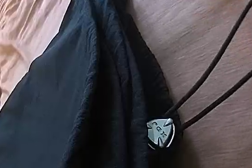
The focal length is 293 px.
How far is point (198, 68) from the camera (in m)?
0.155
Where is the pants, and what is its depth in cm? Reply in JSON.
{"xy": [98, 139], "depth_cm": 12.7}
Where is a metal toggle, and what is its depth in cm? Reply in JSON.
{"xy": [161, 132], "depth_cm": 13.0}
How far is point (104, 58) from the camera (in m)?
0.154
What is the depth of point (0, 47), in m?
0.520
